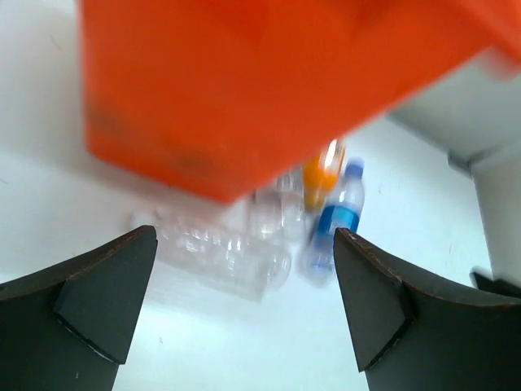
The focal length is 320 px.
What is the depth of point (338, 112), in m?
0.253
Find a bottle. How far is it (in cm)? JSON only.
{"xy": [344, 204], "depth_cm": 52.9}
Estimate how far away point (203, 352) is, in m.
0.399
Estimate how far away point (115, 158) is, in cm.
39.6
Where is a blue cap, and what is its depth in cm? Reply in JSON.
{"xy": [355, 164], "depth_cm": 59.3}
